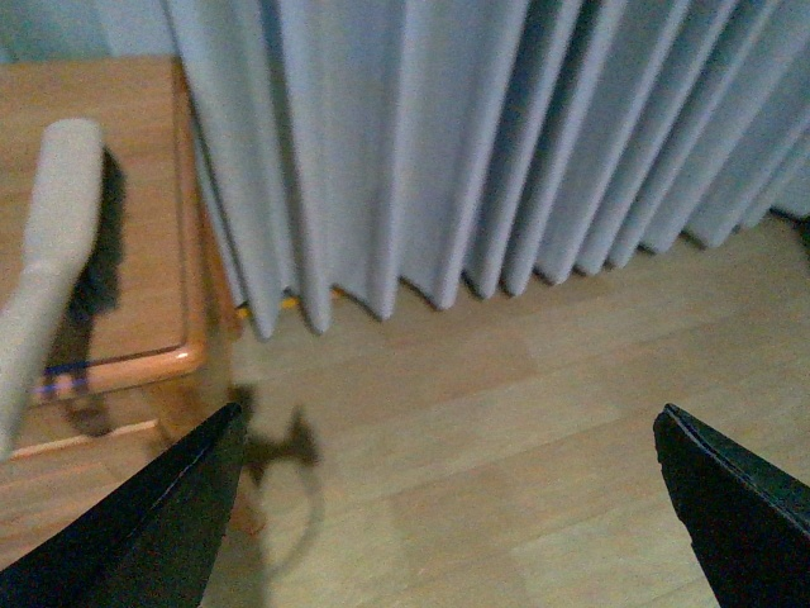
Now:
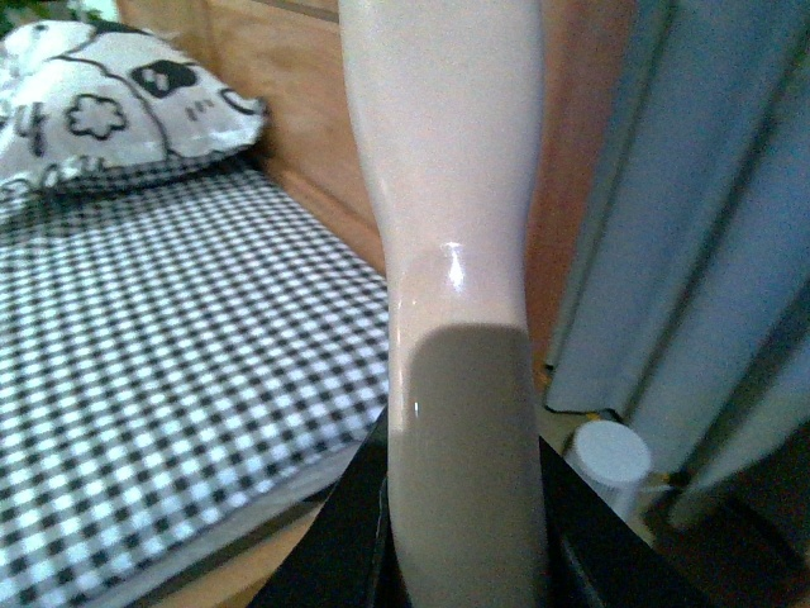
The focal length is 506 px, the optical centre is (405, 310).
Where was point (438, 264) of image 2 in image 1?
moved
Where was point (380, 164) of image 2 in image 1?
moved
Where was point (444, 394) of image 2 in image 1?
moved
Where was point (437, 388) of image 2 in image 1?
moved
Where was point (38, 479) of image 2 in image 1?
out of view
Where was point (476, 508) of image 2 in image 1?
moved
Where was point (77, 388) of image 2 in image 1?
out of view
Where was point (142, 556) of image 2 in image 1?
out of view
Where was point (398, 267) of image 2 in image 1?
moved
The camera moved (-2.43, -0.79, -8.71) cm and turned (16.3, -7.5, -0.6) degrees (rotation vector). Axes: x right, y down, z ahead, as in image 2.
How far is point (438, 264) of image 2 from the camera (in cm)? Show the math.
In image 1: it moved, so can't triangulate
Estimated depth ≈ 8.0 cm
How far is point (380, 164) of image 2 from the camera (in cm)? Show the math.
In image 1: it moved, so can't triangulate
Estimated depth ≈ 9.1 cm
